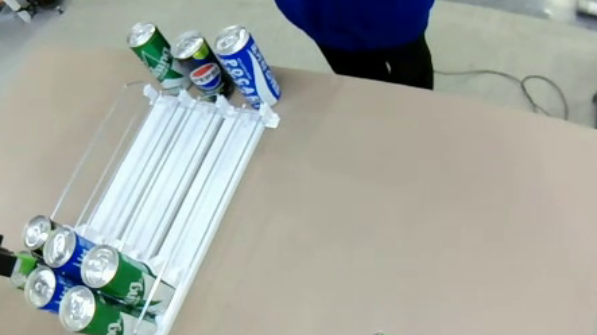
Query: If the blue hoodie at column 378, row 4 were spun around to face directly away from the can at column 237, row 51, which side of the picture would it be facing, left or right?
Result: right
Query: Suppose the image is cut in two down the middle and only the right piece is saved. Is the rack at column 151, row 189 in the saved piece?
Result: no
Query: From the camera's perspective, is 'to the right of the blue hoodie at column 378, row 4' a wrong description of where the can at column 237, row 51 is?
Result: yes
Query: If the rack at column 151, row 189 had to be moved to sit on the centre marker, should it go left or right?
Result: right
